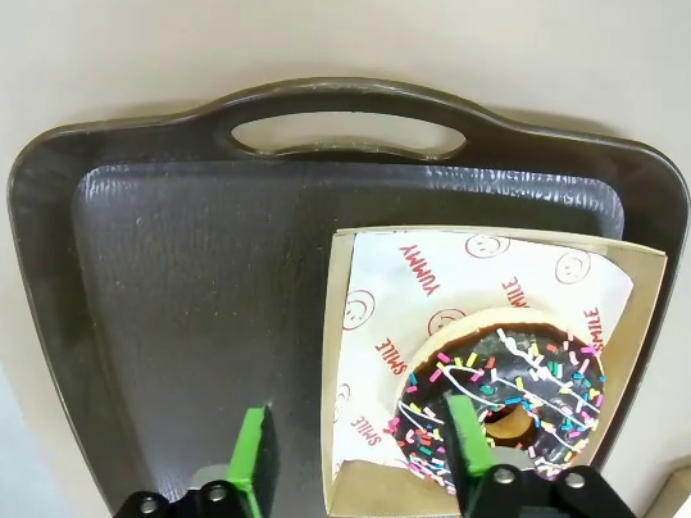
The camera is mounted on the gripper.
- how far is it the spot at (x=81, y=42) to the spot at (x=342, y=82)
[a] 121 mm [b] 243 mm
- a
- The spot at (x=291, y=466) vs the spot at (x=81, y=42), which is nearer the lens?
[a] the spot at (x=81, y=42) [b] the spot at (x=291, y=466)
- a
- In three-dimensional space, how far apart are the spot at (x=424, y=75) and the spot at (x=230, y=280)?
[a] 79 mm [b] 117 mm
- b
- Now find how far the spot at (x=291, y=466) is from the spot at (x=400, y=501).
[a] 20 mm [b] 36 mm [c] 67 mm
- c
